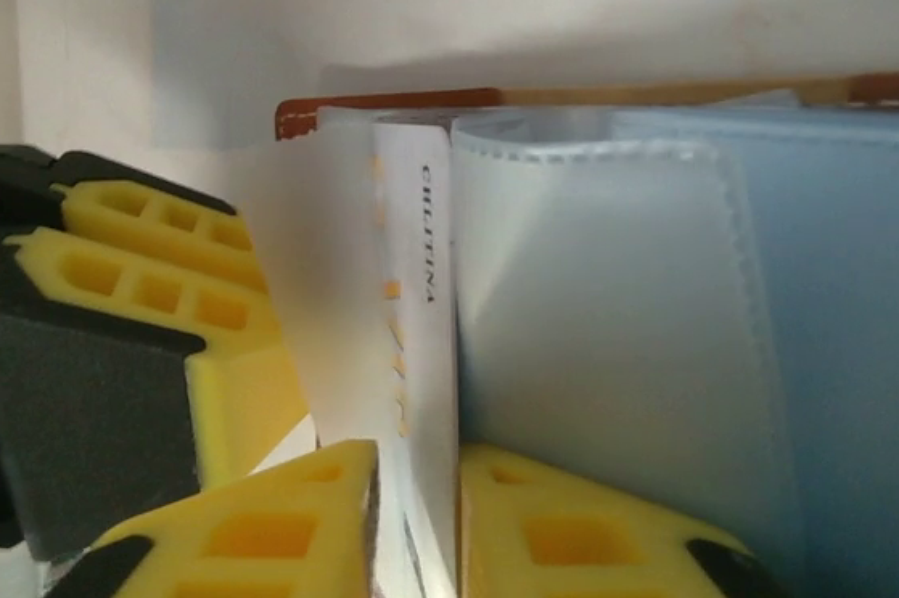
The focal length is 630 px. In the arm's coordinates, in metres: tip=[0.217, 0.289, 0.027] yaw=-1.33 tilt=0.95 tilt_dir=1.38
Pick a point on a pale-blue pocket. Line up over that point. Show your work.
Pale-blue pocket: pixel (619, 341)
Where the gripper would land: (423, 467)
Gap right in the picture ~ 0.029 m
Gap up in the picture ~ 0.024 m
Picture right, in the arm's axes = (cos(yaw), sin(yaw)) = (cos(-1.33), sin(-1.33)) = (0.238, -0.971)
Picture up, in the arm's axes = (-sin(yaw), cos(yaw)) = (0.971, 0.238)
Move = gap right * picture right + gap up * picture up = 0.029 * (0.238, -0.971) + 0.024 * (0.971, 0.238) = (0.030, -0.022) m
Goal = tip + move = (0.217, 0.289) + (0.030, -0.022) = (0.247, 0.267) m
Distance to move = sqrt(0.030**2 + (-0.022)**2) = 0.037 m
Lined up before moving (within 0.02 m)? 0.037 >= 0.02, so no
